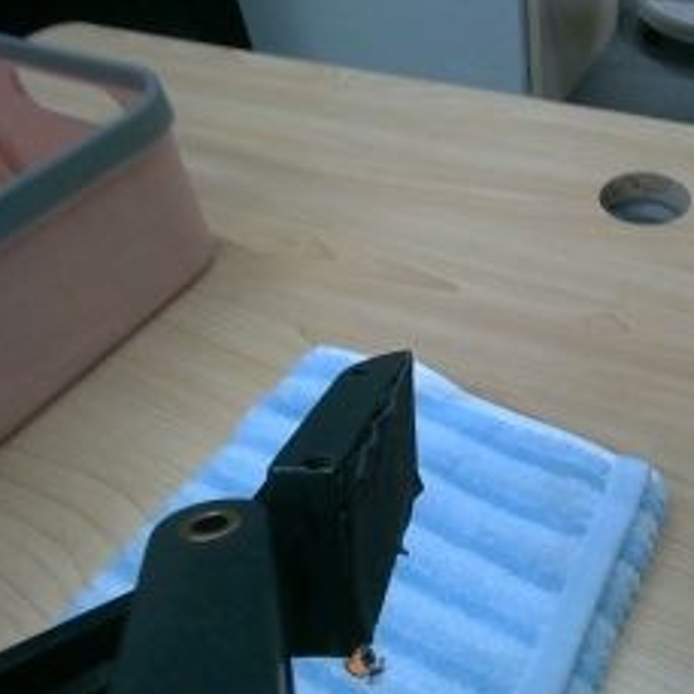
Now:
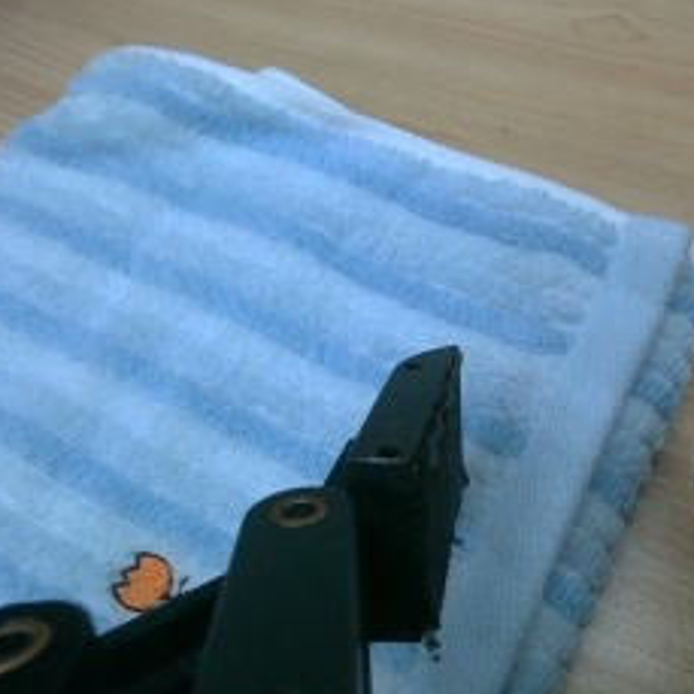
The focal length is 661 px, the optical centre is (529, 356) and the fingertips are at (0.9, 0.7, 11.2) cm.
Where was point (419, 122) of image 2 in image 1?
[490, 385]
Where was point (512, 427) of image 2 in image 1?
[556, 575]
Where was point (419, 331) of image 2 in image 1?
[501, 521]
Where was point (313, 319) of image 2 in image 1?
[442, 513]
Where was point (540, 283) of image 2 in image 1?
[569, 494]
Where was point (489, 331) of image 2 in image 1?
[541, 521]
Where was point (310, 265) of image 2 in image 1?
[439, 482]
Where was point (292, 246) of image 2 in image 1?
[428, 471]
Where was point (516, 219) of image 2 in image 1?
[555, 457]
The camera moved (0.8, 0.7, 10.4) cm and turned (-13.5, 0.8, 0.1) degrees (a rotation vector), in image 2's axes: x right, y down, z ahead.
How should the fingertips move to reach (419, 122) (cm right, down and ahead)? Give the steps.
Same point in image 1: (490, 385)
Lens distortion: small
Corrected for the turn = (490, 385) rotated by (13.5, -0.8, -0.1) degrees = (480, 228)
Disparity in y = 228 − 122 = 106 px
Pixels from centre = 228 − 356 = -128 px
Depth = (focal length × move down − pixels from centre × move ahead) / disparity = (661 × 0.7 − (-128) × 10.4) / 106 = (462.7 − (-1331.2)) / 106 = 1793.9 / 106 = 16.9 cm
Right of the camera = (x − centre x) × depth / focal length = (419 − 529) × 16.9 / 661 = -2.8 cm
Down from the camera = (y − centre y) × depth / focal length = (122 − 356) × 16.9 / 661 = -6.0 cm
Offset = (right, down, depth) − fingertips = (-2.8, -6.0, 16.9) − (0.9, 0.7, 11.2) = (-3.7, -6.7, 5.7) cm
Between the fingers? no
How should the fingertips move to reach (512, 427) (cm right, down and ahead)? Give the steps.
Same point in image 1: (556, 575)
Lens distortion: small
Corrected for the turn = (556, 575) rotated by (13.5, -0.8, -0.1) degrees = (546, 412)
Disparity in x = 546 − 512 = 34 px
Pixels from centre = 546 − 529 = 17 px
Depth = (focal length × move right − pixels from centre × move ahead) / disparity = (661 × 0.8 − 17 × 10.4) / 34 = (528.8 − 176.8) / 34 = 352 / 34 = 10.4 cm
Right of the camera = (x − centre x) × depth / focal length = (512 − 529) × 10.4 / 661 = -0.3 cm
Down from the camera = (y − centre y) × depth / focal length = (427 − 356) × 10.4 / 661 = 1.1 cm
Offset = (right, down, depth) − fingertips = (-0.3, 1.1, 10.4) − (0.9, 0.7, 11.2) = (-1.2, 0.4, -0.8) cm
Between the fingers? yes
